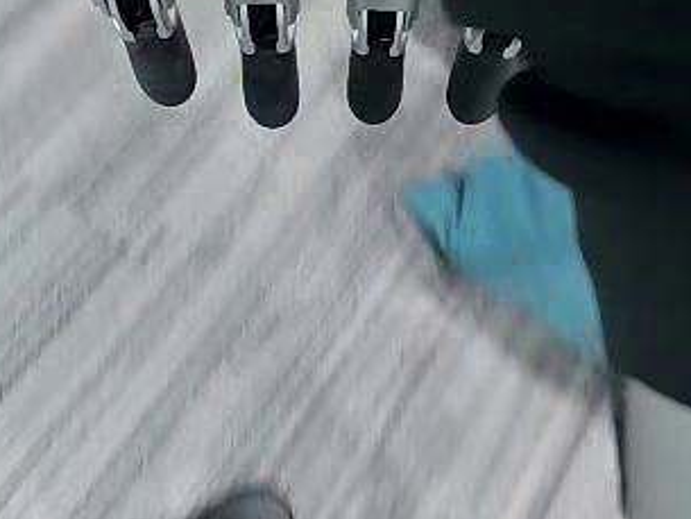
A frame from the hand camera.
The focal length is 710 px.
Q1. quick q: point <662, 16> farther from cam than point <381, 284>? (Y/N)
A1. N

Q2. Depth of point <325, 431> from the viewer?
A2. 60.2 centimetres

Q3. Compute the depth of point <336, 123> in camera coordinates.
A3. 67.2 centimetres

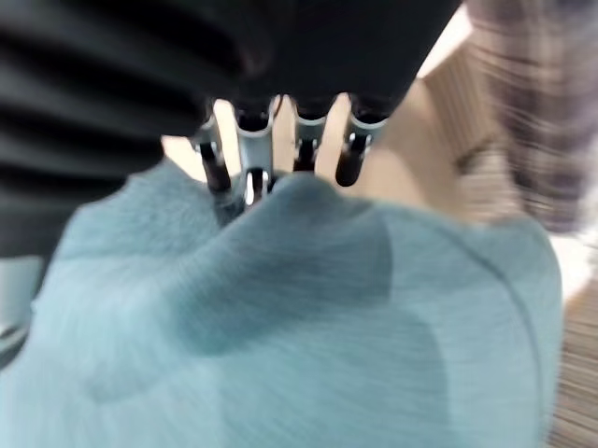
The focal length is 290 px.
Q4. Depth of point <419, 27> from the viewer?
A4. 6.1 centimetres

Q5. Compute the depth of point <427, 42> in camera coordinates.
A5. 6.5 centimetres

